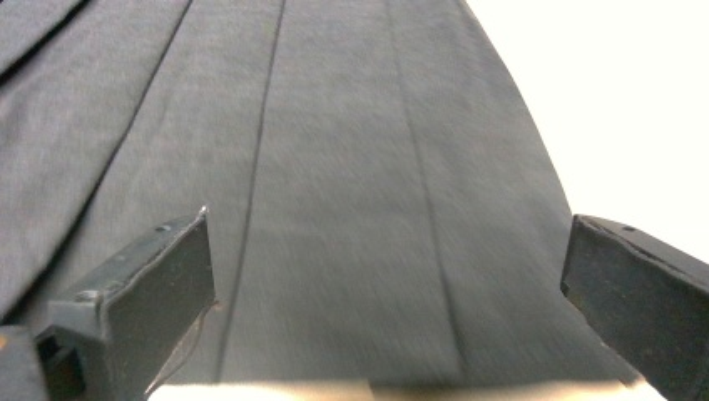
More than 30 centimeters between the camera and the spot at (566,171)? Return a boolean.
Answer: false
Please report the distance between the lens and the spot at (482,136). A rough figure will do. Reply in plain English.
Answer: The depth is 19 centimeters.
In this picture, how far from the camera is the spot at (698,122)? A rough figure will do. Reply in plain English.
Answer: I'd estimate 18 centimeters.
